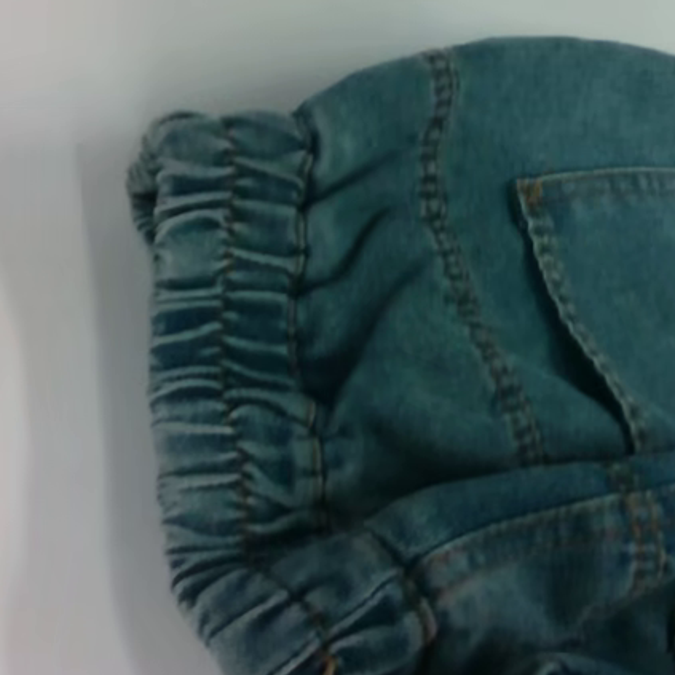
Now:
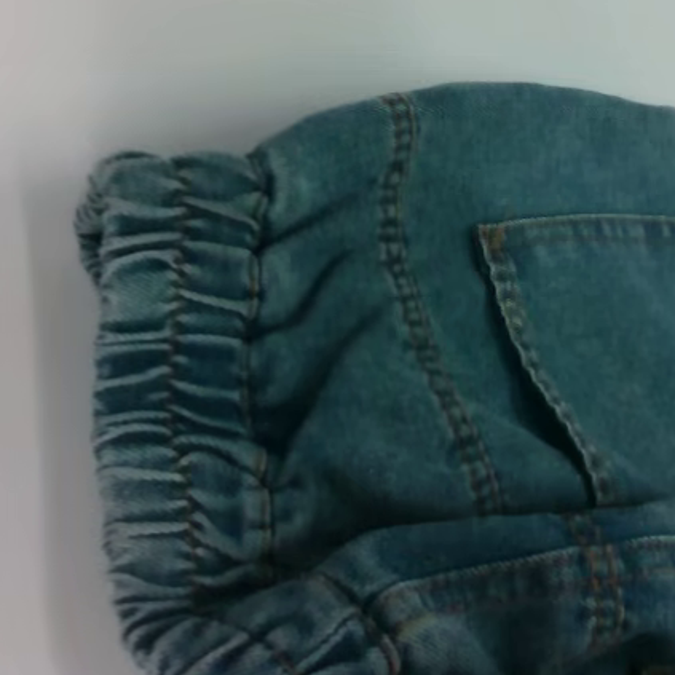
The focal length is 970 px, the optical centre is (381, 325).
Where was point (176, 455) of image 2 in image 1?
[227, 409]
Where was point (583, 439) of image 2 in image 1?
[621, 390]
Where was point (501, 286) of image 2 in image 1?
[539, 240]
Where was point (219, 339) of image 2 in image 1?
[267, 295]
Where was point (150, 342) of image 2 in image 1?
[203, 299]
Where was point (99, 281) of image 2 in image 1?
[153, 240]
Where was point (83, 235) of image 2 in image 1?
[136, 195]
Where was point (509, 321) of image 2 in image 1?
[547, 275]
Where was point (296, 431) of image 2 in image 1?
[343, 383]
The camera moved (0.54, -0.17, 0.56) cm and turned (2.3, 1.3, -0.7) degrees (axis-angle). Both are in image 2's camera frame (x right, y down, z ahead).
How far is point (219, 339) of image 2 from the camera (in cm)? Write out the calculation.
In image 1: (267, 295)
Lens distortion: small
Corrected for the turn = (267, 295) rotated by (-2.3, -1.3, 0.7) degrees = (245, 332)
Shift in x = 245 - 219 = 26 px
Pixels from centre = 245 - 381 = -136 px
Depth = (focal length × move right - pixels from centre × move ahead) / shift = (970 × 0.54 - (-136) × 0.56) / 26 = (523.8 - (-76.16)) / 26 = 599.96 / 26 = 23.1 cm
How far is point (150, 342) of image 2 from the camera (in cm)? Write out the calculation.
In image 1: (203, 299)
Lens distortion: small
Corrected for the turn = (203, 299) rotated by (-2.3, -1.3, 0.7) degrees = (180, 336)
Shift in x = 180 - 150 = 30 px
Pixels from centre = 180 - 381 = -201 px
Depth = (focal length × move right - pixels from centre × move ahead) / shift = (970 × 0.54 - (-201) × 0.56) / 30 = (523.8 - (-112.56)) / 30 = 636.36 / 30 = 21.2 cm
